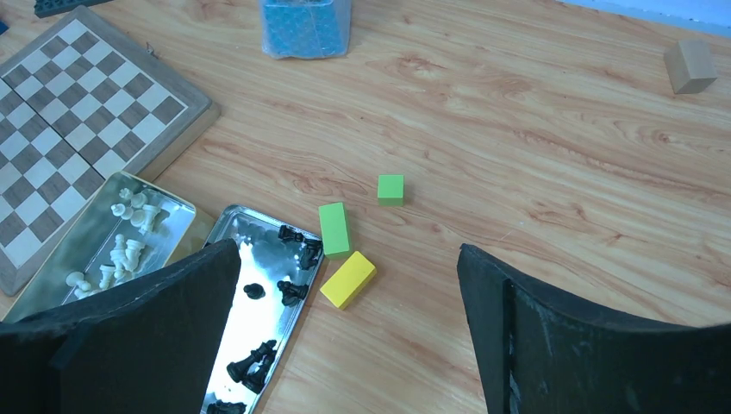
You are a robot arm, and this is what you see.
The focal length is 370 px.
Q1. is there a long green block here
Return JSON.
A1. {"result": true}

Q2. Give the pixel coordinates of the green cube. Return JSON.
A2. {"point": [390, 189]}

Q3. Do you see a yellow block anywhere? Return JSON.
A3. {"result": true}

